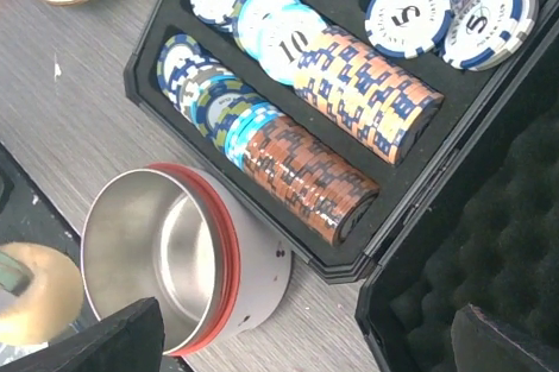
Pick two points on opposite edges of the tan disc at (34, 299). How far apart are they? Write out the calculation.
True size: about 4.9 cm
Edges: (24, 345), (47, 247)
Size in the image = sqrt((47 - 24)^2 + (345 - 247)^2) = 101 px
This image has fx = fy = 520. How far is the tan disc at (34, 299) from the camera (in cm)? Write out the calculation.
Depth = focal length * true size / size in the image = 520 * 4.9 / 101 = 25.2 cm
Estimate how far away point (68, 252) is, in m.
0.457
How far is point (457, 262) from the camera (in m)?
0.234
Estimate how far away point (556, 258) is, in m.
0.194
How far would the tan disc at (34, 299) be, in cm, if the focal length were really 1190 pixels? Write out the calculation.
Depth = focal length * true size / size in the image = 1190 * 4.9 / 101 = 57.7 cm
